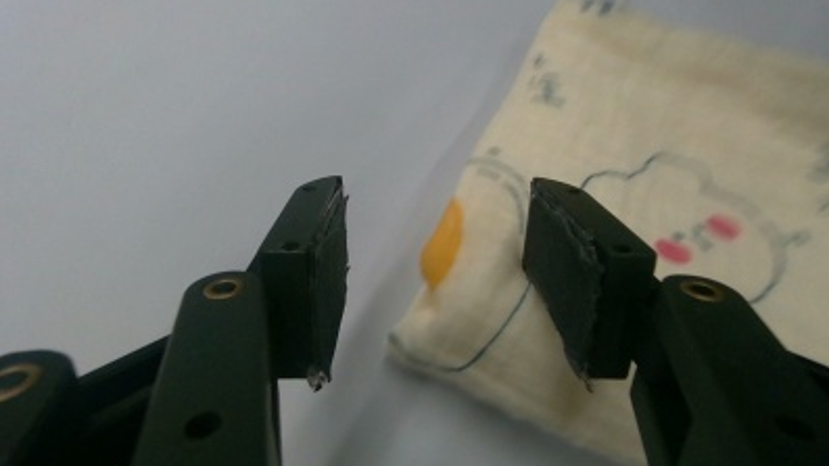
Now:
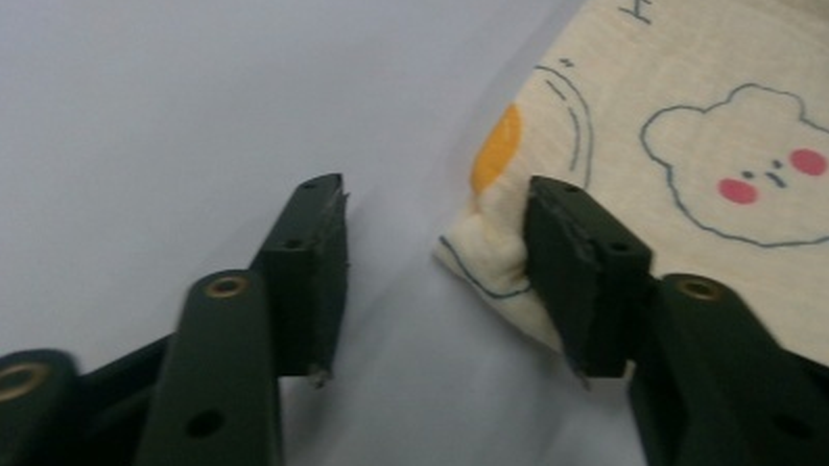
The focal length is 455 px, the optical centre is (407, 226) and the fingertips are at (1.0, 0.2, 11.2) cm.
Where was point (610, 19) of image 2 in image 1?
[529, 106]
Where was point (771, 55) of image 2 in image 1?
[672, 124]
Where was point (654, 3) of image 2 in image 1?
[564, 85]
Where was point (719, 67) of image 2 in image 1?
[633, 135]
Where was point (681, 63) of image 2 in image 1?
[600, 133]
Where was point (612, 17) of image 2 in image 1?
[531, 104]
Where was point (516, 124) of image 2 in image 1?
[458, 213]
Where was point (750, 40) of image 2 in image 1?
[651, 111]
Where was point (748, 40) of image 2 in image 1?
[650, 112]
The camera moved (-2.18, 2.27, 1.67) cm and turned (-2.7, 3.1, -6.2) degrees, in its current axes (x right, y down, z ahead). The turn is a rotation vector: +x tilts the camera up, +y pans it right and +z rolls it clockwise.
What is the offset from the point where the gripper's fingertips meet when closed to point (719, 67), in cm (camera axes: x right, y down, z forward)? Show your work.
Match in image 1: (633, 135)
Lens distortion: small
Corrected for the turn = (633, 135) rotated by (2.7, -3.1, 6.2) degrees = (614, 138)
Shift in x = 614 - 719 = -105 px
Pixels from centre = 614 - 407 = 207 px
Depth = (focal length · move right - pixels from centre · move ahead) / shift = (455 · (-2.18) - 207 · 1.67) / (-105) = (-991.9 - 345.69) / (-105) = -1337.59 / (-105) = 12.7 cm
Right of the camera = (x - centre x) · depth / focal length = (719 - 407) · 12.7 / 455 = 8.7 cm
Down from the camera = (y - centre y) · depth / focal length = (67 - 226) · 12.7 / 455 = -4.4 cm
From the fingertips = (right, down, depth) - fingertips = (8.7, -4.4, 12.7) - (1.0, 0.2, 11.2) = (7.7, -4.6, 1.5) cm
Would the fingertips close on that exact spot? no
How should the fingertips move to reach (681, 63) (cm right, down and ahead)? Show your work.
Match in image 1: (600, 133)
Lens distortion: small
Corrected for the turn = (600, 133) rotated by (2.7, -3.1, 6.2) degrees = (583, 133)
Shift in x = 583 - 681 = -98 px
Pixels from centre = 583 - 407 = 176 px
Depth = (focal length · move right - pixels from centre · move ahead) / shift = (455 · (-2.18) - 176 · 1.67) / (-98) = (-991.9 - 293.92) / (-98) = -1285.82 / (-98) = 13.1 cm
Right of the camera ≈ 8.0 cm
Down from the camera ≈ -4.8 cm
From the fingertips = (right, down, depth) - fingertips = (8.0, -4.8, 13.1) - (1.0, 0.2, 11.2) = (7.0, -5.0, 1.9) cm
Would the fingertips close on that exact spot? no
